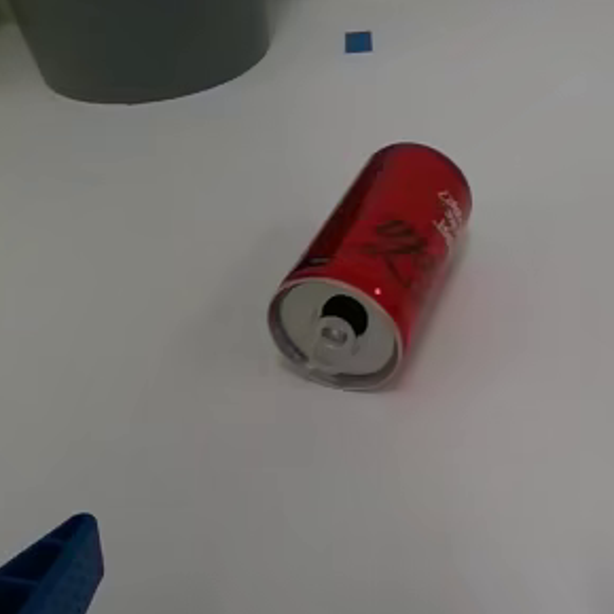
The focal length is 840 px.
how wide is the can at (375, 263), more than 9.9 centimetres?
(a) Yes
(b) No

b

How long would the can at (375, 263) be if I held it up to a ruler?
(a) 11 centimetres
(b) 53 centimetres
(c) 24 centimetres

a

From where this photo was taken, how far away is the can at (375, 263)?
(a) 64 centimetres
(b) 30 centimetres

b

